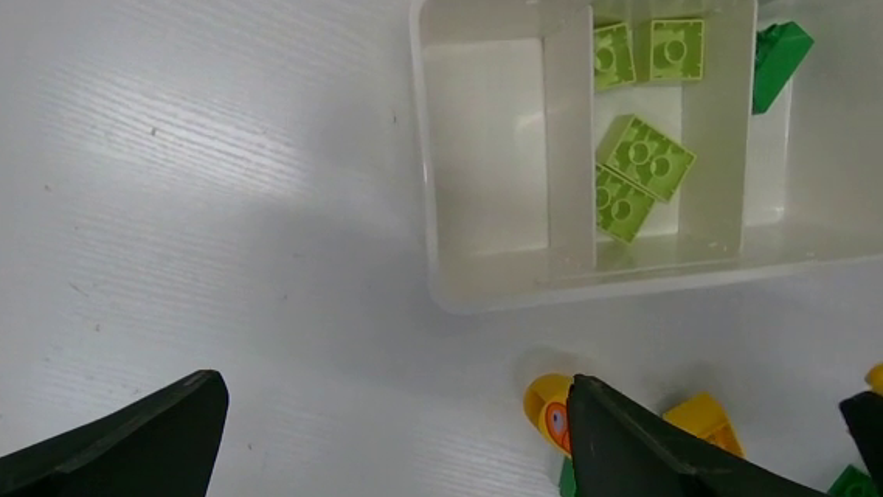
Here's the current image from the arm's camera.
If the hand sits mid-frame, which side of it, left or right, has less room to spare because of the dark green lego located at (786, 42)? right
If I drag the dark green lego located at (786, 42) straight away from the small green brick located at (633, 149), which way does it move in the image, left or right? right
